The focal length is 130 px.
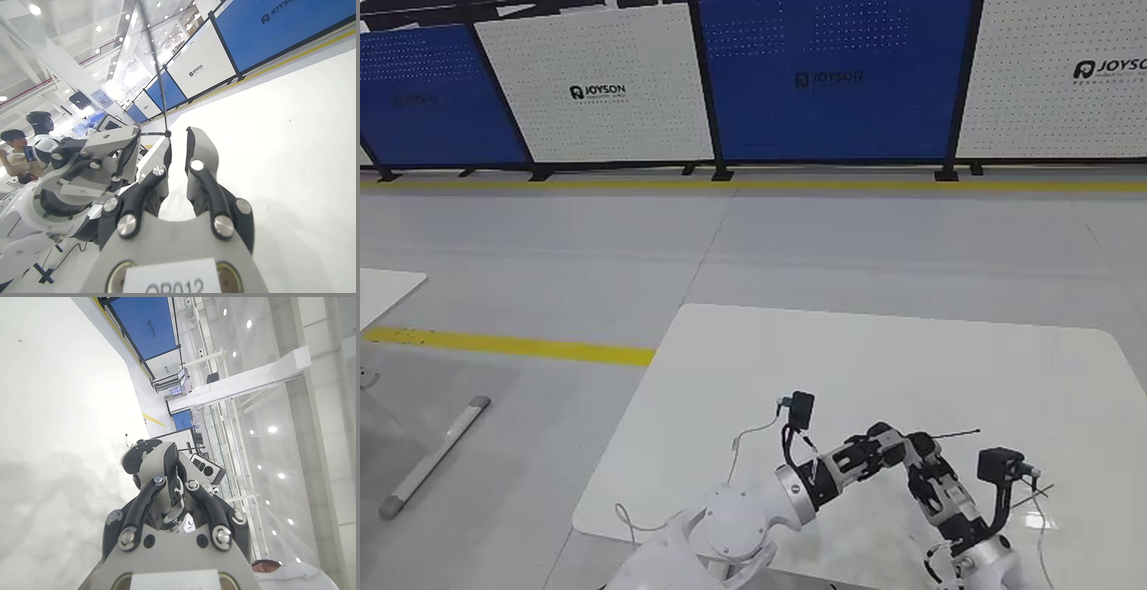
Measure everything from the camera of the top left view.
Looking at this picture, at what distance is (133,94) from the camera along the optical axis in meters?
5.188

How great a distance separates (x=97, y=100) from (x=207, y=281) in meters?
3.827

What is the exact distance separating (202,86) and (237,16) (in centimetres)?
113.1

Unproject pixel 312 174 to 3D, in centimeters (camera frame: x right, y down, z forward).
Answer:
(16.9, 4.9, 16.5)

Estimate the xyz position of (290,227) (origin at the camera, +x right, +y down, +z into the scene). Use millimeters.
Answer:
(121, 104, 142)

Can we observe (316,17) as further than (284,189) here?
Yes

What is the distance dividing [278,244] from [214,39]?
2395 millimetres

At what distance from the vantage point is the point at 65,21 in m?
2.765

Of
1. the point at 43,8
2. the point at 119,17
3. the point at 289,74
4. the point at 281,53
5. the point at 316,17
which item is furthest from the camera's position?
the point at 119,17

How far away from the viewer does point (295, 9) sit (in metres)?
1.262

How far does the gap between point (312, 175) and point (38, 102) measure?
6.068 m

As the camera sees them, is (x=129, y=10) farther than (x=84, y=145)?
Yes

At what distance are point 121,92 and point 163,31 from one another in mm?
2864

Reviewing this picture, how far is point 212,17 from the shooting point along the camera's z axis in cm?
167.4

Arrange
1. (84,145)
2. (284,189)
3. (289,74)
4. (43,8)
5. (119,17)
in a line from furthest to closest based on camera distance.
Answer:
(119,17), (43,8), (289,74), (284,189), (84,145)

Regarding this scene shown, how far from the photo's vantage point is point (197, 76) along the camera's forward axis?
2.429m

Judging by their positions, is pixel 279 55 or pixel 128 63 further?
pixel 128 63

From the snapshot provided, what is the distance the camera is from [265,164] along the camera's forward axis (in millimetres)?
215

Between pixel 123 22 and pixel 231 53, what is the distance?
4.106 m

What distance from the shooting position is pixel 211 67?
218.2 centimetres

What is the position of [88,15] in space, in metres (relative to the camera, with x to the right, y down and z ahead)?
(-2.383, -3.008, 3.032)

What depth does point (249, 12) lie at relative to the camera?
57.13 inches

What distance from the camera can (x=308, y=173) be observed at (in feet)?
0.551
